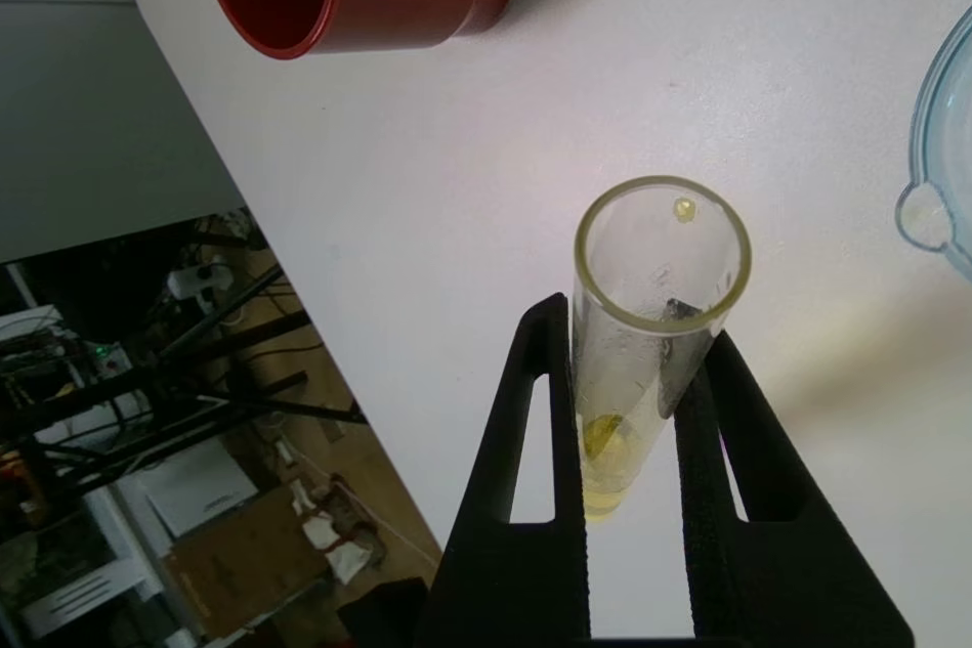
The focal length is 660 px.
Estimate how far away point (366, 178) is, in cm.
36.5
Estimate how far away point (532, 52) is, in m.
0.271
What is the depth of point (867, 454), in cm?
24.1
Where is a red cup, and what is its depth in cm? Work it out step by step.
Pixel: (296, 15)
Opposite edges: (229, 18), (497, 18)
Apparent size = 497 - 229 = 268 px
True size ≈ 9.8 cm
Depth = focal length · true size / apparent size = 660 · 9.8 / 268 = 24.1 cm
